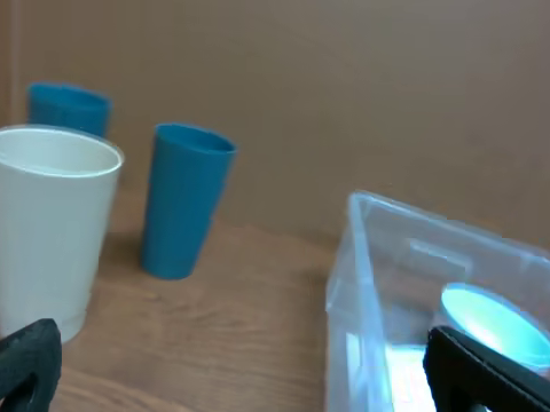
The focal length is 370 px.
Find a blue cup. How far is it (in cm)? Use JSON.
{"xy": [193, 152], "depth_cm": 36.4}
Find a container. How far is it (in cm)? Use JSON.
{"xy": [409, 252], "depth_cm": 49.8}
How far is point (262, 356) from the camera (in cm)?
36.6
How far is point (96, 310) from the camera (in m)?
0.361
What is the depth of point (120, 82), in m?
0.574
